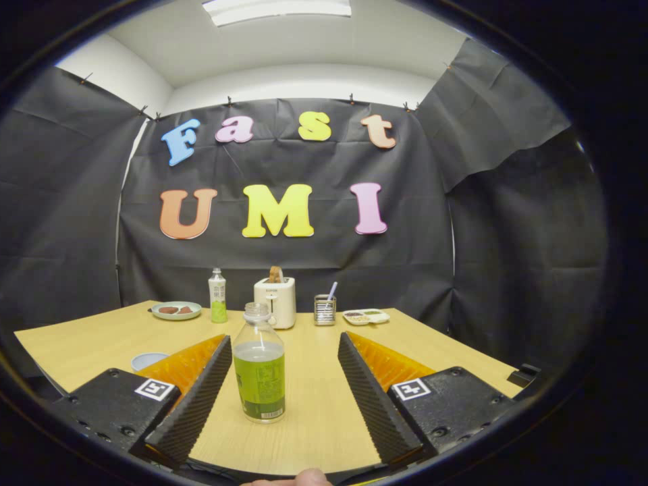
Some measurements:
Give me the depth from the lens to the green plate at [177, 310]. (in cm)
64.8 centimeters
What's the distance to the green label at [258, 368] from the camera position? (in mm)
168 millimeters
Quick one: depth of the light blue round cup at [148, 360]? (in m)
0.201 meters
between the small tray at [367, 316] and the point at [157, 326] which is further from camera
the small tray at [367, 316]
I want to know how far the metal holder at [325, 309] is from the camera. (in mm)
696 millimeters
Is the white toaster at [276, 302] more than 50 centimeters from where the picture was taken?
yes
